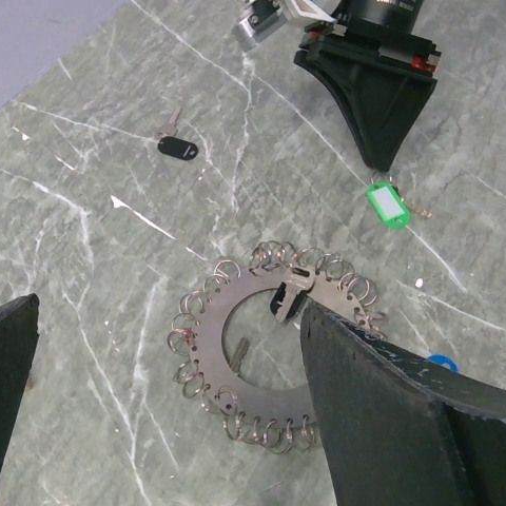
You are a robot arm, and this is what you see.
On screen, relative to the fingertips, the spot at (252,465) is lower.
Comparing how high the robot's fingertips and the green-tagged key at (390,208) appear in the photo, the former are lower.
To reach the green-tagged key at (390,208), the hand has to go right.
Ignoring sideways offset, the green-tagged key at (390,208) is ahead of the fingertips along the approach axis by 7.8 inches.
